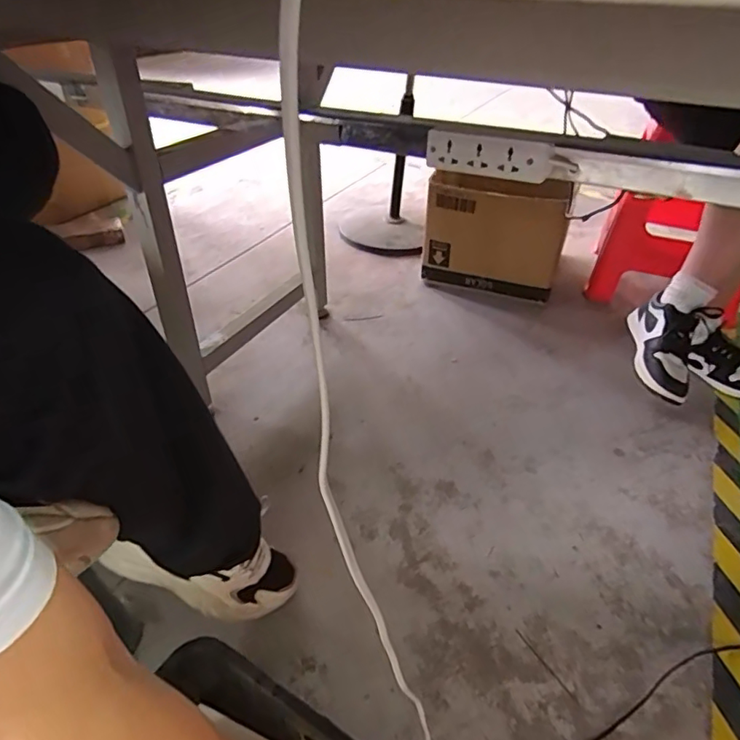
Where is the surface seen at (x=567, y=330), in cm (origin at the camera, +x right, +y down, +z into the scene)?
(50.2, -10.1, 134.7)

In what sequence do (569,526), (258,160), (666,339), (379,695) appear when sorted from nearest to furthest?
(379,695), (569,526), (666,339), (258,160)

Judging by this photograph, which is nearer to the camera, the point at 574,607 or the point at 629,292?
the point at 574,607

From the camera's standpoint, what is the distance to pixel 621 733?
2.037 feet

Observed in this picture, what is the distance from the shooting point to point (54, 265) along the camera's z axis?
28.7 cm

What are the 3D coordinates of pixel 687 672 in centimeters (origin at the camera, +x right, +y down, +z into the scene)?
(40.5, 38.5, 67.3)

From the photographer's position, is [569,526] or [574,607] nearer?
[574,607]

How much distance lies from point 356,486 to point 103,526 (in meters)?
0.583

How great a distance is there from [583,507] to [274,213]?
1359mm

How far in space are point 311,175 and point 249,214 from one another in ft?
2.729

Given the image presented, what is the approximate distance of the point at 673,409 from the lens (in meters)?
1.082

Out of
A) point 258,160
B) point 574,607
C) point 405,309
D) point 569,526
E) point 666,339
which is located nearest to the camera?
point 574,607

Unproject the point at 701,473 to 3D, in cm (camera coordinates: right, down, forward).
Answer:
(59.9, 18.8, 95.5)

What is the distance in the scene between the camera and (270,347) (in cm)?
127.5

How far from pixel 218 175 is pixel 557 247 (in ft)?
4.393

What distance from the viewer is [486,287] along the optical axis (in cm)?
145.5

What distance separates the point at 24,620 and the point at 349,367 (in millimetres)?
984

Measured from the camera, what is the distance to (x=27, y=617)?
0.753 ft

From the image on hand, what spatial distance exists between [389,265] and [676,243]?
0.757 m

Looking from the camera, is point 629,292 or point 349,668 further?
point 629,292

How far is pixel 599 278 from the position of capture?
146.3 cm

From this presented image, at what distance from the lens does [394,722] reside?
634 mm

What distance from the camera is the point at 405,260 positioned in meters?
1.604
